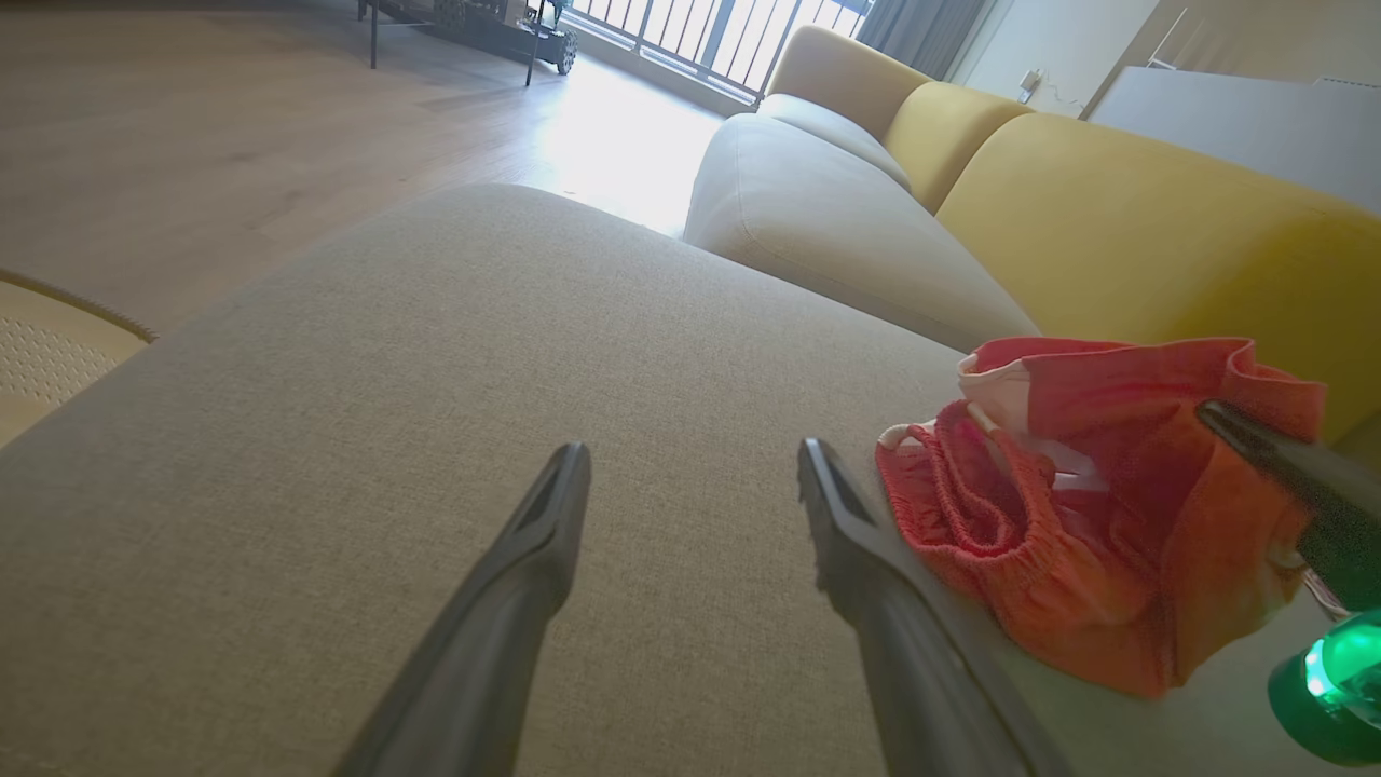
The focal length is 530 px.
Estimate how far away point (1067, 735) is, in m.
0.220
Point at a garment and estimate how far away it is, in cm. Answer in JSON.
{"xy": [1090, 507], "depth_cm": 23.7}
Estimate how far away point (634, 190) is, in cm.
174.0
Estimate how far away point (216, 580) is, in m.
0.157
